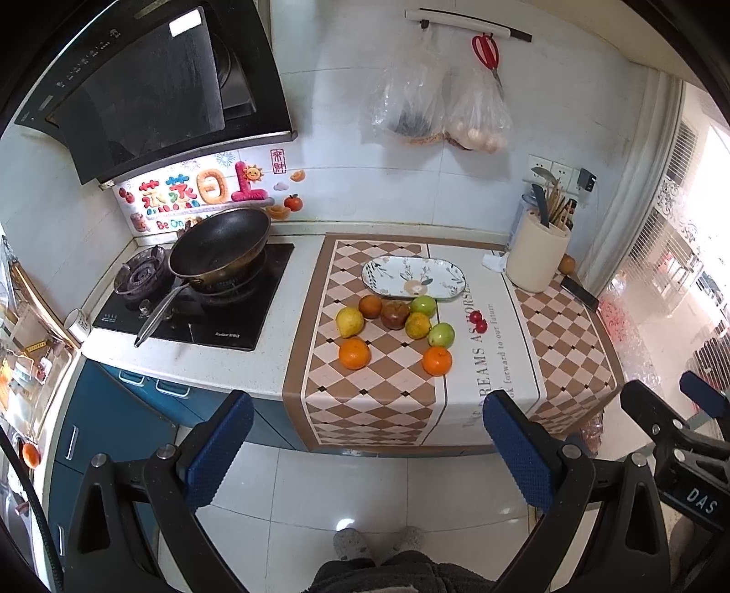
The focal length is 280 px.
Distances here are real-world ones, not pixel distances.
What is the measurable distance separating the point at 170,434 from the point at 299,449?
0.69 meters

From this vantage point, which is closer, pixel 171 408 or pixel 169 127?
pixel 169 127

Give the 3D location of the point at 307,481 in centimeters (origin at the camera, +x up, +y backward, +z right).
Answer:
(-75.3, -104.4, -26.2)

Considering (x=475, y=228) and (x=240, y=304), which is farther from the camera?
(x=475, y=228)

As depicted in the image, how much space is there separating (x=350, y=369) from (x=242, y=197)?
661 mm

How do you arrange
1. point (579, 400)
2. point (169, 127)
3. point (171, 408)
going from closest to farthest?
point (169, 127)
point (579, 400)
point (171, 408)

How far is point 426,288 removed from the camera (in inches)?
28.31

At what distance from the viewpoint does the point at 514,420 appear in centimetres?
8.5

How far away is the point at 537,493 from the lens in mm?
61

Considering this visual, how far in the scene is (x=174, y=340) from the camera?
1.998 ft

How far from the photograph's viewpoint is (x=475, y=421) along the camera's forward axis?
1.897 ft

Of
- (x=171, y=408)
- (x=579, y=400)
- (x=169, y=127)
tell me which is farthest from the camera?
(x=171, y=408)

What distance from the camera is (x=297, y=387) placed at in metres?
0.54

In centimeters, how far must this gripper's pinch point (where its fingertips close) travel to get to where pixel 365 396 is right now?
42.4

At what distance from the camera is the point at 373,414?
55.5 cm

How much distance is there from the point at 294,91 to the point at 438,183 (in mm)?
490

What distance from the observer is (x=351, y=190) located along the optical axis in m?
0.79

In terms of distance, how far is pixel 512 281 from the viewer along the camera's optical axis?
29.51 inches

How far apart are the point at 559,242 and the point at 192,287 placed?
3.159ft

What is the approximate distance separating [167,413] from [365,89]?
1.40 metres

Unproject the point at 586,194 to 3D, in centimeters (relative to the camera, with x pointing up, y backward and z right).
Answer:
(39.1, -67.0, 74.6)

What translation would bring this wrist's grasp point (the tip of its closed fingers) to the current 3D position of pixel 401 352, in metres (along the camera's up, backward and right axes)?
(-0.058, -0.470, 0.076)

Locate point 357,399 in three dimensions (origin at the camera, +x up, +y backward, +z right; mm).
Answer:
(-176, -529, -18)

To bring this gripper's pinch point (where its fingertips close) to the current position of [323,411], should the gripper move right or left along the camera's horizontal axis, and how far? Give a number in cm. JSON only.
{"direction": "left", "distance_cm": 9.0}

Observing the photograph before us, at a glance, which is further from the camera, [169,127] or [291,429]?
[291,429]

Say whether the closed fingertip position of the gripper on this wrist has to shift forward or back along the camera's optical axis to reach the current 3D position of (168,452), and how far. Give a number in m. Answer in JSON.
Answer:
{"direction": "back", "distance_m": 0.068}

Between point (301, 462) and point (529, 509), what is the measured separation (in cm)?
111.9
